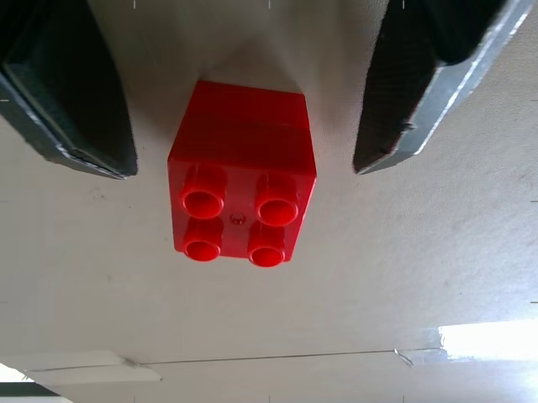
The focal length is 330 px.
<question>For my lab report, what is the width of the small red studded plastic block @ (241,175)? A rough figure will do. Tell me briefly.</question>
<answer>My estimate is 31 mm.</answer>
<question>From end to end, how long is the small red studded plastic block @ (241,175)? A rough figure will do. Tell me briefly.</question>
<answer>It's about 47 mm long.</answer>
